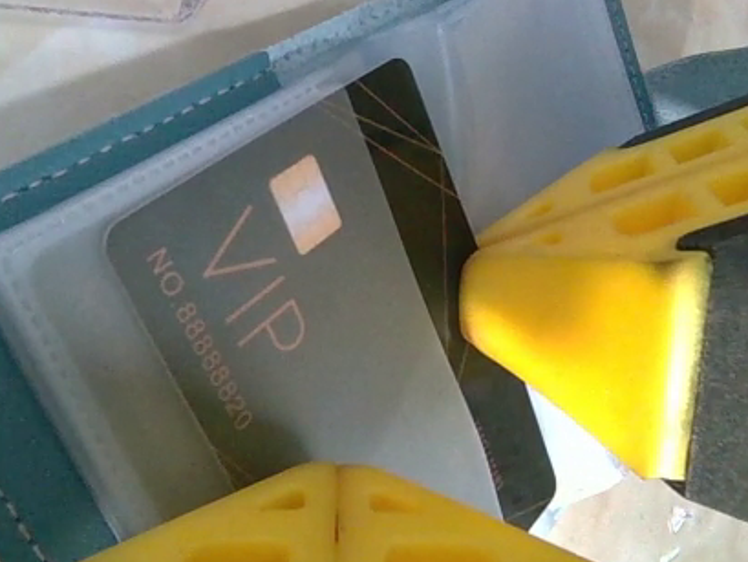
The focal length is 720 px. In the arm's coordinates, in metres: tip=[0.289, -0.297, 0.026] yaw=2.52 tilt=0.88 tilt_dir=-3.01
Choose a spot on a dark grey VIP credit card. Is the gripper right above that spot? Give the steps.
Dark grey VIP credit card: at (291, 279)
Where the gripper would land: (273, 484)
Gap right in the image ≈ -0.007 m (measured in the arm's xy plane; from this camera angle, the point appears right of the landing spot)
Gap up in the image ≈ 0.030 m
Image right, in the arm's axes = (cos(yaw), sin(yaw)) = (cos(2.52), sin(2.52)) = (-0.813, 0.582)
Image up, in the arm's axes = (-sin(yaw), cos(yaw)) = (-0.582, -0.813)
Move = gap right * image right + gap up * image up = -0.007 * (-0.813, 0.582) + 0.030 * (-0.582, -0.813) = (-0.012, -0.028) m
Goal = tip + move = (0.289, -0.297) + (-0.012, -0.028) = (0.277, -0.325) m
Length of the move = sqrt((-0.012)^2 + (-0.028)^2) = 0.030 m
Lined up (within 0.02 m)? 0.030 >= 0.02, so no
